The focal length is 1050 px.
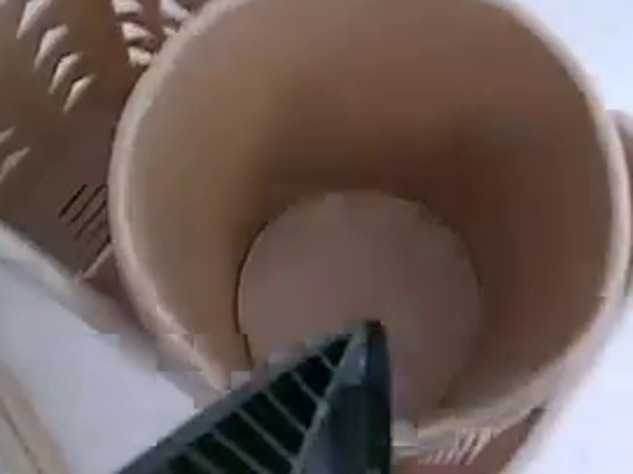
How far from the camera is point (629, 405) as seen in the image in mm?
309

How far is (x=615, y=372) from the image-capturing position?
311mm

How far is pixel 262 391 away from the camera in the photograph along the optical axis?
11.8 centimetres

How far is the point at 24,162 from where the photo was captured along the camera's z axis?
11.31 inches

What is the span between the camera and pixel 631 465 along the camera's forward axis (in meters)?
0.304

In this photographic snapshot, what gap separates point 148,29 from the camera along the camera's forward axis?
26.4 cm

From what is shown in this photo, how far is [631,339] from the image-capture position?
314mm

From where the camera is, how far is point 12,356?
30.6 cm
